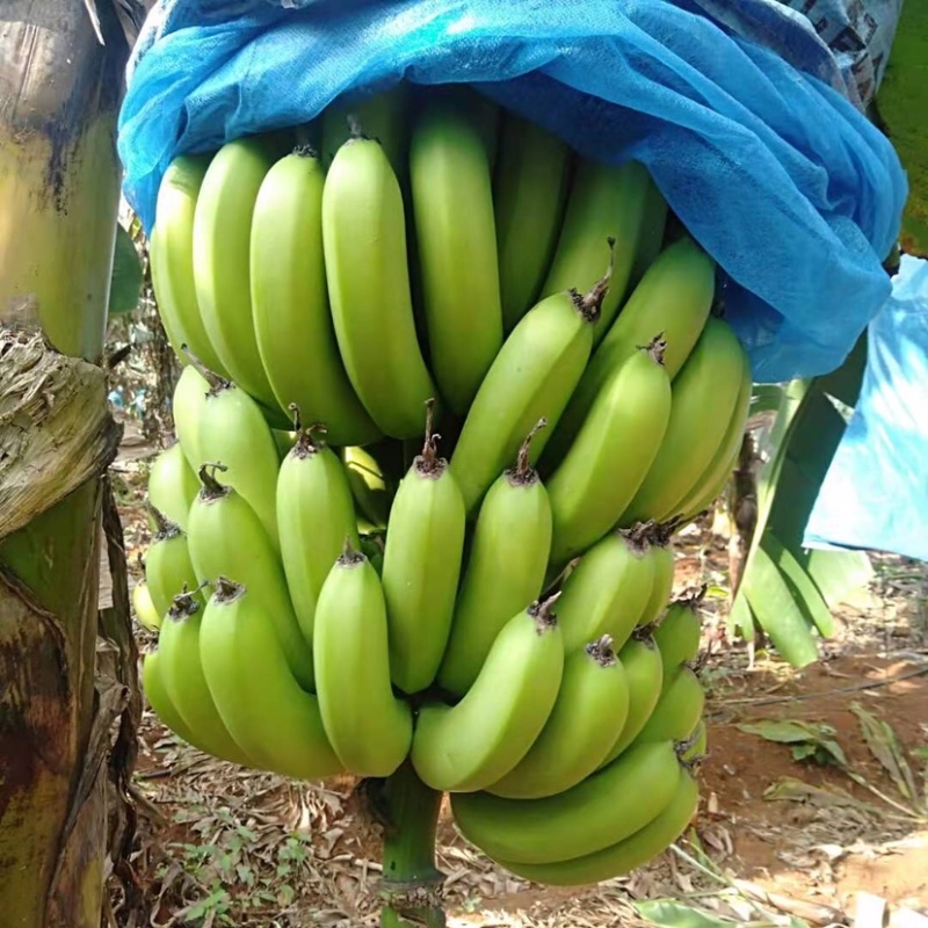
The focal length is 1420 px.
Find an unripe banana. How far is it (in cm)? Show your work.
Position in the image: (456, 247)
Opposite edges: (442, 96), (465, 412)
Span in pixels = √((465 - 442)² + (412 - 96)²) = 317 px
Real span ≈ 19.9 cm
Distance from the camera = focal length × real span / span in pixels = 1420 × 19.9 / 317 = 89.1 cm
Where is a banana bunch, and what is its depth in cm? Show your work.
Position in the image: (439, 473)
Opposite edges: (363, 102), (520, 874)
Span in pixels = √((520 - 363)² + (874 - 102)²) = 788 px
Real span ≈ 50.5 cm
Distance from the camera = focal length × real span / span in pixels = 1420 × 50.5 / 788 = 91.0 cm
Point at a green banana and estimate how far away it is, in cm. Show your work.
Position in the image: (374, 288)
Opposite edges: (350, 139), (397, 436)
Span in pixels = √((397 - 350)² + (436 - 139)²) = 301 px
Real span ≈ 18.5 cm
Distance from the camera = focal length × real span / span in pixels = 1420 × 18.5 / 301 = 87.3 cm
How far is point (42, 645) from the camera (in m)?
0.98
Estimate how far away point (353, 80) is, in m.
0.86
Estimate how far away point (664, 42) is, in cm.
85.6
